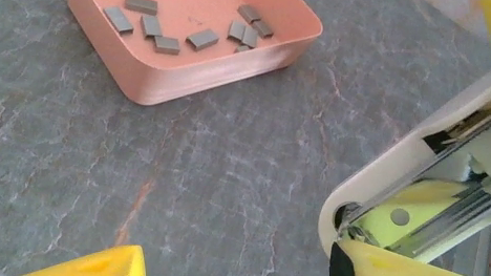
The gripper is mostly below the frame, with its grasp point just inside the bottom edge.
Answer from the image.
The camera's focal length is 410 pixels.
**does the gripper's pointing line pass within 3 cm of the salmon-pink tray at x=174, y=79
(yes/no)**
no

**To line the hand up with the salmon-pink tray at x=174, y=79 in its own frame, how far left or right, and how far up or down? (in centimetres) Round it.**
left: 4 cm, down: 2 cm

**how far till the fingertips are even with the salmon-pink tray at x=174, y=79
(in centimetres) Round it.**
17 cm

